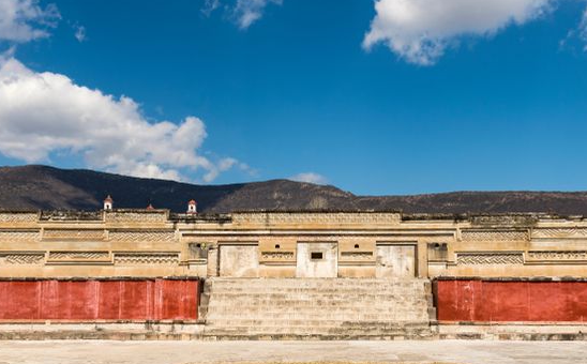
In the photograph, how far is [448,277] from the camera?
21567mm

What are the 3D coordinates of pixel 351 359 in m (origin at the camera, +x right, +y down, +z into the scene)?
(1.22, 3.71, 13.35)

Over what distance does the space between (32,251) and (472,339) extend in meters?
19.3

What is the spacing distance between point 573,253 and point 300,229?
471 inches

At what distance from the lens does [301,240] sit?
2878 centimetres

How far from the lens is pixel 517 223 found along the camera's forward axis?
28.2 m

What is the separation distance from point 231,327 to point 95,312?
15.6 ft

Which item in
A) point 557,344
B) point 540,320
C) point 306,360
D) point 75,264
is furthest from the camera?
point 75,264

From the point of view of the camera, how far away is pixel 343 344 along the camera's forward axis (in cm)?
1746

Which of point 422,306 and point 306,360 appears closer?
point 306,360

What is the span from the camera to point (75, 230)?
28.7 meters

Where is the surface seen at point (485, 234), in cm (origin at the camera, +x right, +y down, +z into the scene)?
(849, 237, 2833)

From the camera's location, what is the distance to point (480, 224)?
93.3ft

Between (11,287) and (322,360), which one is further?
(11,287)

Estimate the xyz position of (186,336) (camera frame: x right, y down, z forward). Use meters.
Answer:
(-3.31, 4.83, 19.98)

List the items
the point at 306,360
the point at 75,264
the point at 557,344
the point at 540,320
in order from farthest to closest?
the point at 75,264 > the point at 540,320 > the point at 557,344 > the point at 306,360

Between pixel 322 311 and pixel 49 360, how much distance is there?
9.96 m

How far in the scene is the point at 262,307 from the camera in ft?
73.0

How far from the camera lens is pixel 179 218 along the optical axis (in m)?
29.1

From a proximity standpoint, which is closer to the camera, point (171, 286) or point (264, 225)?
point (171, 286)

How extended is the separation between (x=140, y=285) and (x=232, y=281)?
13.1ft

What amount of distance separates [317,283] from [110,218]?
34.3ft

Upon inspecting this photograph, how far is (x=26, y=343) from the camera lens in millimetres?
18733
